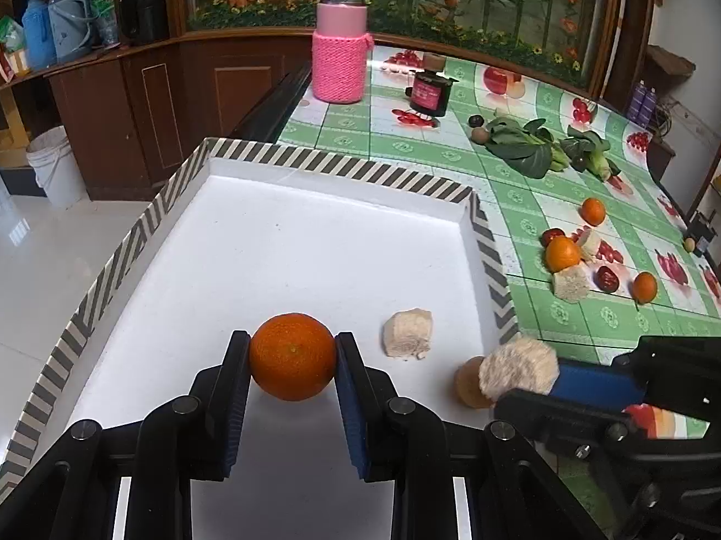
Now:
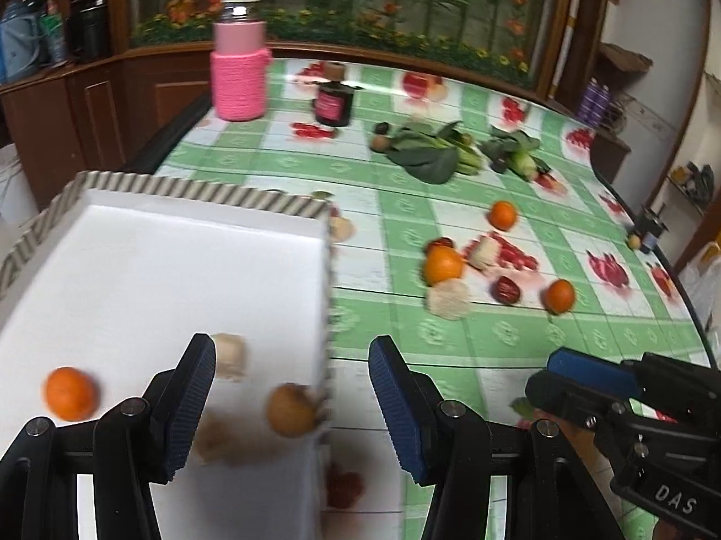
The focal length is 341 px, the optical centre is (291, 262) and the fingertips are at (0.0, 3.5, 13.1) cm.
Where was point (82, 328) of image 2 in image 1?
[228, 307]
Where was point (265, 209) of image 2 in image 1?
[411, 190]
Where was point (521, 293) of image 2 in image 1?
[618, 283]
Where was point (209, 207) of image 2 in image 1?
[352, 184]
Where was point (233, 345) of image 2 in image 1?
[427, 320]
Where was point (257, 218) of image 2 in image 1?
[401, 199]
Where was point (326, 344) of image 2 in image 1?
[508, 321]
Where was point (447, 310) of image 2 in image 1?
[570, 294]
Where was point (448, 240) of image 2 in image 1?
[560, 231]
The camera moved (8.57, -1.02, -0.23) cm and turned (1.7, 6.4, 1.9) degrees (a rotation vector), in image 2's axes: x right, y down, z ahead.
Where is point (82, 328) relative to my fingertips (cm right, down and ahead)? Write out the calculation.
In image 1: (228, 307)
Lens distortion: too large to triangulate
Depth ≈ 19.2 cm
Right of the camera ≈ -13.8 cm
Down from the camera ≈ 4.4 cm
Offset = (right, down, depth) - fingertips = (-13.8, 4.4, 19.2) - (0.0, 3.5, 13.1) = (-13.8, 0.9, 6.1) cm
Is that point where the fingertips would close? no
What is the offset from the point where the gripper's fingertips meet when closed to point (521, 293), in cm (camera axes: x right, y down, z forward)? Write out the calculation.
In image 1: (618, 283)
Lens distortion: too large to triangulate
Depth ≈ 23.7 cm
Right of the camera ≈ 19.3 cm
Down from the camera ≈ 2.6 cm
Offset = (right, down, depth) - fingertips = (19.3, 2.6, 23.7) - (0.0, 3.5, 13.1) = (19.3, -0.9, 10.6) cm
Is that point where the fingertips would close? no
